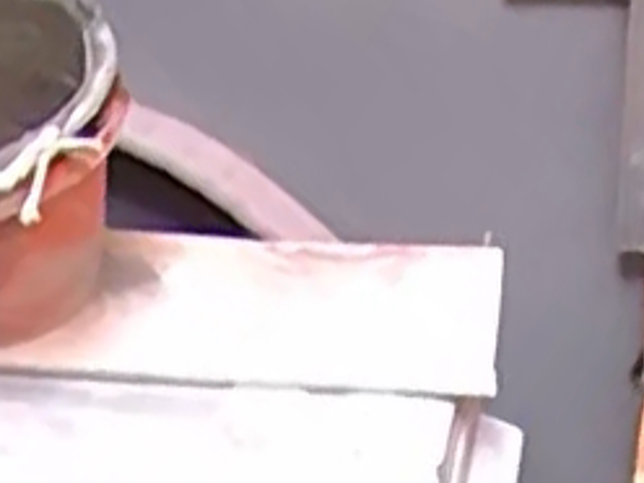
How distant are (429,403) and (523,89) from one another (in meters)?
0.41

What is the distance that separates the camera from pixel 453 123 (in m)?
1.48

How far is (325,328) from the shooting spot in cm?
107.7

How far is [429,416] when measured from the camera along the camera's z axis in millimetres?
1020

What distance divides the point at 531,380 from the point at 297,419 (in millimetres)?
511

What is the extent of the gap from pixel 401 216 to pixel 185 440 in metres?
0.63

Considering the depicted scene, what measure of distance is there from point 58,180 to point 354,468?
0.27 meters

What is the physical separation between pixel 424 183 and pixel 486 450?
1.644 feet

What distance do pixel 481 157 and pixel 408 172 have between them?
0.15 metres

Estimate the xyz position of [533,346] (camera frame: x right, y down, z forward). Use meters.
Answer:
(0.207, 0.103, 1.483)

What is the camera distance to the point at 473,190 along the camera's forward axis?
1.51 m

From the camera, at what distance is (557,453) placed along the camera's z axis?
1.48 m

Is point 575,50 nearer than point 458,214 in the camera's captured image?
Yes

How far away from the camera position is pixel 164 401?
1061mm

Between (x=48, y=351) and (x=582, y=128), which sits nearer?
(x=48, y=351)

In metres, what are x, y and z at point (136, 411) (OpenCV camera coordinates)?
(-0.129, 0.119, 1.068)

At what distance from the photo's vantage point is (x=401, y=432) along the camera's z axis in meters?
1.02

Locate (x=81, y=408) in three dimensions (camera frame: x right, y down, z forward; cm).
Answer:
(-16.6, 11.6, 106.2)

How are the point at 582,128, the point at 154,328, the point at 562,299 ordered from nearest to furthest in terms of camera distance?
the point at 154,328
the point at 582,128
the point at 562,299

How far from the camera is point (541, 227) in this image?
4.628ft

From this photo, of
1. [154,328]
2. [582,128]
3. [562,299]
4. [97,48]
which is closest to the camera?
[97,48]

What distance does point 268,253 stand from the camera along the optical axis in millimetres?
1144
